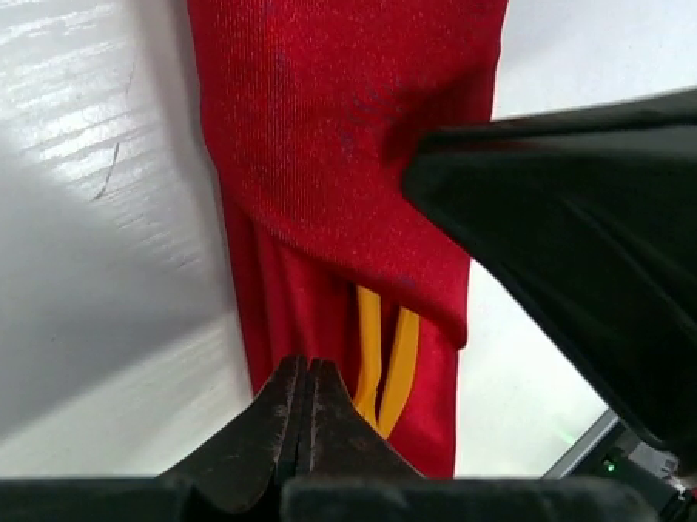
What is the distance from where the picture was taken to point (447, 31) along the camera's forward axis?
0.144m

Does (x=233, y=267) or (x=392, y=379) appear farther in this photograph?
(x=392, y=379)

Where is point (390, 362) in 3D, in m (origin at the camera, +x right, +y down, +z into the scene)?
(0.013, 0.032, 0.190)

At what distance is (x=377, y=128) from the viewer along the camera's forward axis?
0.143 m

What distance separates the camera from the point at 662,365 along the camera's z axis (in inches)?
4.81

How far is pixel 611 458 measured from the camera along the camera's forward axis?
50.3cm

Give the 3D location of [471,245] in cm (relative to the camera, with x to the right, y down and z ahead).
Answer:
(2.7, -0.3, 13.7)

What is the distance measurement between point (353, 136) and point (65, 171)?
0.202ft

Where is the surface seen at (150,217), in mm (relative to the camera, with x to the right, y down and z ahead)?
(-44, -9, 133)

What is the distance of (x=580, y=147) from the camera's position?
0.115 metres

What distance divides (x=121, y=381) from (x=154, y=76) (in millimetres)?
73

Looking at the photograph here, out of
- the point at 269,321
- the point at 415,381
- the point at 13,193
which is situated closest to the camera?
the point at 13,193

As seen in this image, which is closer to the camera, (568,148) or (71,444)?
(568,148)

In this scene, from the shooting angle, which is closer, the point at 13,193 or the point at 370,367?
the point at 13,193

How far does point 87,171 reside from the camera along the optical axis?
0.392 feet

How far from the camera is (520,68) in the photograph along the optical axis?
208 millimetres

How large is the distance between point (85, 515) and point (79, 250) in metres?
0.103

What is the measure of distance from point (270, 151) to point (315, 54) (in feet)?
0.070

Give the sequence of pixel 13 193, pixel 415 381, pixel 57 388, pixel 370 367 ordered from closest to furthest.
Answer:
pixel 13 193, pixel 57 388, pixel 370 367, pixel 415 381

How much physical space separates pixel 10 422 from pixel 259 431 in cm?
7.1

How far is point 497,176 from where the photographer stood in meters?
0.125

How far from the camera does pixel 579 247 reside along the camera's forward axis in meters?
0.122

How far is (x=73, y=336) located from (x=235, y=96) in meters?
0.063
